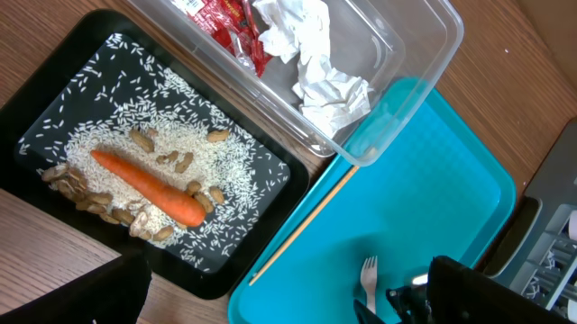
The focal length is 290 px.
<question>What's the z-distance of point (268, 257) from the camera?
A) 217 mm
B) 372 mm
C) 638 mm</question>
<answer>B)</answer>
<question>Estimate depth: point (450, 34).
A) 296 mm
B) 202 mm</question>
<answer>A)</answer>
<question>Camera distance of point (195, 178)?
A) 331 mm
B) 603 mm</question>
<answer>A)</answer>
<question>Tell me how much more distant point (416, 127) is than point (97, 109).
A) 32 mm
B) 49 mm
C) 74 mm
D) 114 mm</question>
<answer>D)</answer>
